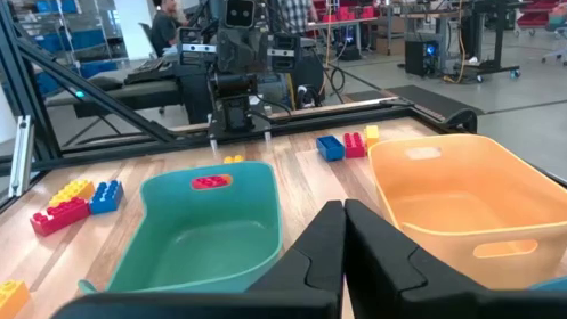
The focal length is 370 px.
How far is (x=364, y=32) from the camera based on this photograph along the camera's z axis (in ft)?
16.857

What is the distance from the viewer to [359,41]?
5120mm

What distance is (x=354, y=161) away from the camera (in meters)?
0.597

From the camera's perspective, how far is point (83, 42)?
4637mm

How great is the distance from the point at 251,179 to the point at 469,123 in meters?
0.441

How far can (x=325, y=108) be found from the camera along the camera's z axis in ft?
2.794

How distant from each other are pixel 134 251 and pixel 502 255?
0.317 metres

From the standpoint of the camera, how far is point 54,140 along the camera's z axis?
0.717 m

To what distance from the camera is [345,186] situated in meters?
0.521

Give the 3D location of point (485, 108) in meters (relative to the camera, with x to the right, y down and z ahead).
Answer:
(1.904, -0.478, 3.330)

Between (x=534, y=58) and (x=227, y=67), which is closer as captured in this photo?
(x=227, y=67)

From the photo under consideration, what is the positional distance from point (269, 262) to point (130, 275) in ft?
0.469

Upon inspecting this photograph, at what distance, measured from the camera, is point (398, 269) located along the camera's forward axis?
64mm

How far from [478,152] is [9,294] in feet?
1.655

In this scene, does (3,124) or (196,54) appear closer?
(196,54)

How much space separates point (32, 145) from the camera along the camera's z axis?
679 mm

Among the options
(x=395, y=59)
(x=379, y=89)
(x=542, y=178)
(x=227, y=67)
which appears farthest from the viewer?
(x=395, y=59)

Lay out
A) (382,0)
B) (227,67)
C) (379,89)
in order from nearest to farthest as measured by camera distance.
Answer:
(227,67) → (379,89) → (382,0)

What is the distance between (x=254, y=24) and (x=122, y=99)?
0.641m

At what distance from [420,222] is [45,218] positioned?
1.544ft

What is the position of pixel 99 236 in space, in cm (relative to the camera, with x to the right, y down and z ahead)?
(-22.8, 9.6, 47.6)

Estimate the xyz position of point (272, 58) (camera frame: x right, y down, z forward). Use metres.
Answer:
(-0.017, -0.163, 0.595)
